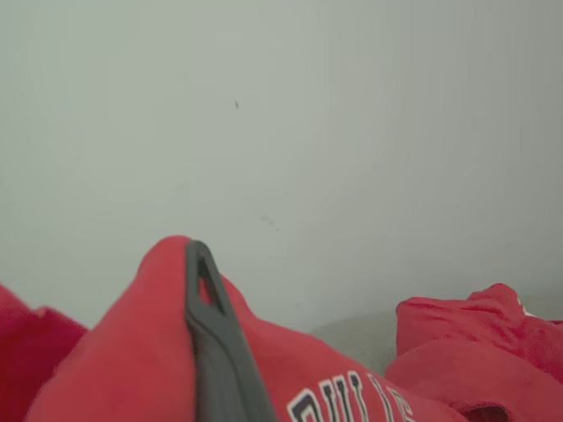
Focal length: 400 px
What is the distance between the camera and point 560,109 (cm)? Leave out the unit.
60.1

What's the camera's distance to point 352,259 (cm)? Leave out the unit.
62.8

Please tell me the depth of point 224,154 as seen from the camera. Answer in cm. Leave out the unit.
55.7

